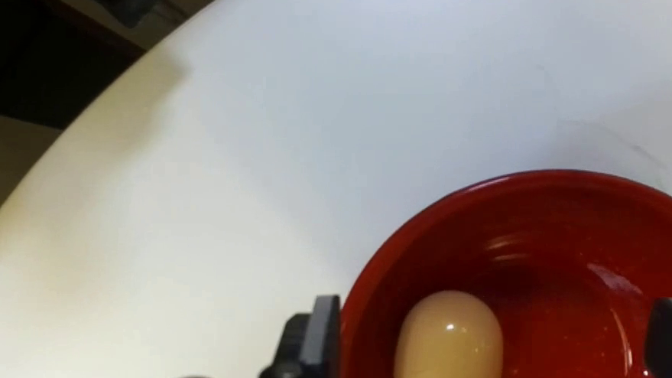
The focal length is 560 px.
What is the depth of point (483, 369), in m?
0.244
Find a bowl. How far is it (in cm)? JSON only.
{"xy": [561, 345], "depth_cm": 26.3}
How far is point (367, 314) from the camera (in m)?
0.222
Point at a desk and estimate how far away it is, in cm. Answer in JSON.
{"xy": [172, 231], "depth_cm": 27.6}
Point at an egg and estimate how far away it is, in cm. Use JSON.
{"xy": [447, 364], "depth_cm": 24.0}
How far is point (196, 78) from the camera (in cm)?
26.8
